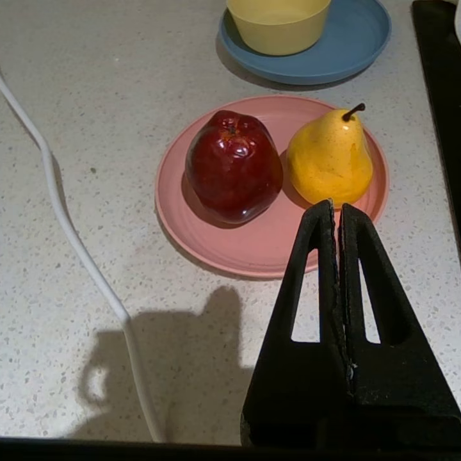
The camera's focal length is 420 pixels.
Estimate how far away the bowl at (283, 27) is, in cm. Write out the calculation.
Physical span ~ 9.4 cm
Opposite edges: (237, 27), (323, 27)
Apparent span = 323 - 237 = 86 px
Distance from the camera = focal length * physical span / apparent span = 420 * 9.4 / 86 = 45.9 cm
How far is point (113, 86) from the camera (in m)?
0.452
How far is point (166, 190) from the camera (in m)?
0.347
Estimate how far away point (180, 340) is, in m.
0.294
